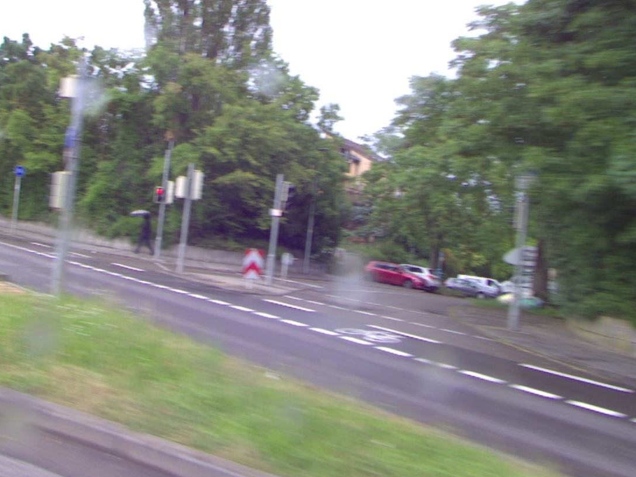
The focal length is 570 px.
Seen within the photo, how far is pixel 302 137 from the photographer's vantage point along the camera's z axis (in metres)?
27.5

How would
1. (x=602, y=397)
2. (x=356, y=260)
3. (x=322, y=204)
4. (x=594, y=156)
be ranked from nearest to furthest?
1. (x=602, y=397)
2. (x=594, y=156)
3. (x=322, y=204)
4. (x=356, y=260)

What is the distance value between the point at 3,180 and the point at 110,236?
9.12 meters

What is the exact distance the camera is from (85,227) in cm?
2472

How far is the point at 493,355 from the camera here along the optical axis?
1062 cm

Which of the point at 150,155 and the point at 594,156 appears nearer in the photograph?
the point at 594,156

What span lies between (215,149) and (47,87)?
8248 millimetres

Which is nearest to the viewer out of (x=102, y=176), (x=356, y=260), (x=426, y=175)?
(x=426, y=175)

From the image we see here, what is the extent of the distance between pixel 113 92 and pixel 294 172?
28.6 feet

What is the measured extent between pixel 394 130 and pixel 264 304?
15.0 m

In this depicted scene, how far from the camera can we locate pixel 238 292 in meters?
14.6

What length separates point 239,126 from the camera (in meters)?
24.3

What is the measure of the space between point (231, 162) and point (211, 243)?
3665 mm

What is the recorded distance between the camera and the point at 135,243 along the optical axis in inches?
938

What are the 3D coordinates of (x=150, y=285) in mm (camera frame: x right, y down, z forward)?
(-4077, 1092, 13553)

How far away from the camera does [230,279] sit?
18.6m

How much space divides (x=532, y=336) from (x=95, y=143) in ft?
77.6

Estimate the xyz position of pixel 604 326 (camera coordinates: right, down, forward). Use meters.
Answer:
(6.19, 1.85, 13.50)

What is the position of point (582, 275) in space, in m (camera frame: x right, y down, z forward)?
(6.06, 0.83, 14.27)

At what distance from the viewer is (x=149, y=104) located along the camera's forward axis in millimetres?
25496

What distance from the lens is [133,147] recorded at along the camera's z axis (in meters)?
25.5

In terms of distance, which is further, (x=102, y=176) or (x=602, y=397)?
(x=102, y=176)

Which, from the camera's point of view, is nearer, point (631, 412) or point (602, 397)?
point (631, 412)
